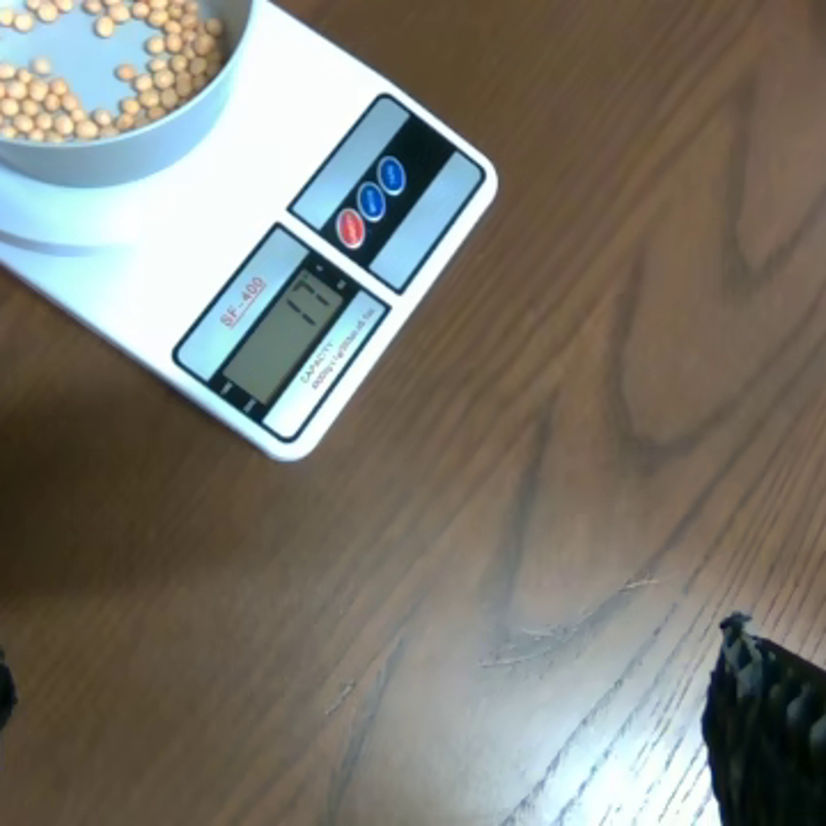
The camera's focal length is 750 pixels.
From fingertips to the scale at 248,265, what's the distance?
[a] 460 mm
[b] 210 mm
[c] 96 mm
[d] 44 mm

b

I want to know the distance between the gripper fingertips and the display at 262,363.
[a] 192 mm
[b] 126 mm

a

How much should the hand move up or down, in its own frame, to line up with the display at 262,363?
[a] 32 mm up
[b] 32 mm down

b

